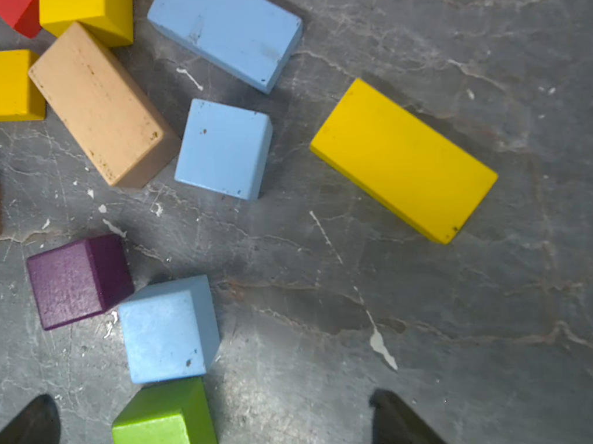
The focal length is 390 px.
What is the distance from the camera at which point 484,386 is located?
0.575 ft

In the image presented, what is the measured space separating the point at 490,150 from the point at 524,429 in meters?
0.100

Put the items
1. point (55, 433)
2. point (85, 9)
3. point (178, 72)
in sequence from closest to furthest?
1. point (55, 433)
2. point (85, 9)
3. point (178, 72)

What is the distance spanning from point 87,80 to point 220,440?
0.153m

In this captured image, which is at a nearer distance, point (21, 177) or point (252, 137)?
point (252, 137)

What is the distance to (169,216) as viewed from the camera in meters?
0.170

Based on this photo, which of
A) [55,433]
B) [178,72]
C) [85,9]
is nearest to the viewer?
[55,433]

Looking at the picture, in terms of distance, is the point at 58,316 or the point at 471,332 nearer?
the point at 58,316

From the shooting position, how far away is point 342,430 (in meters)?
0.175

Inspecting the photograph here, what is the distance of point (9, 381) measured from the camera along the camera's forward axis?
17.2 centimetres

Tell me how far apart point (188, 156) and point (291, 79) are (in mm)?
59

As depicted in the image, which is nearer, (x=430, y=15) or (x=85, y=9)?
(x=85, y=9)

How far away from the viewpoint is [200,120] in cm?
13.8

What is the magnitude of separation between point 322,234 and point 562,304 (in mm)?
90

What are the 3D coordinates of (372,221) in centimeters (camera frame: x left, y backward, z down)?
(-2.9, -17.1, -0.1)

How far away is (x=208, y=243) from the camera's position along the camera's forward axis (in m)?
0.171

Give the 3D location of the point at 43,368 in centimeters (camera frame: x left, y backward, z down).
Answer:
(12.1, -17.2, 6.6)

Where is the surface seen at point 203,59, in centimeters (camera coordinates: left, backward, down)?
(4.2, -16.7, -6.9)

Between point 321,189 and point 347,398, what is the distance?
0.081m

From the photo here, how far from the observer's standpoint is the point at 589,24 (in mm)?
170

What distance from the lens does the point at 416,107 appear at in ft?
0.557

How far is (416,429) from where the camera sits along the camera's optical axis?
3.48 inches

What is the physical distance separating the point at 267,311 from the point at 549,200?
0.116 metres
